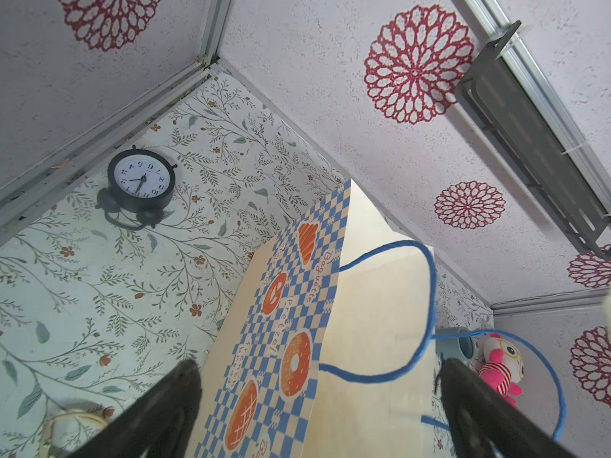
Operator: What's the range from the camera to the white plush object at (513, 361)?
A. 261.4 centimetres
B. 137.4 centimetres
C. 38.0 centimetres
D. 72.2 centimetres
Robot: D. 72.2 centimetres
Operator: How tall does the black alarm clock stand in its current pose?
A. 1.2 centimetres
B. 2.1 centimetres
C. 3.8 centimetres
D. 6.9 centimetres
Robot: C. 3.8 centimetres
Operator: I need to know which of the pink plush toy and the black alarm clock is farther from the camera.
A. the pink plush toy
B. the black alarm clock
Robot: A. the pink plush toy
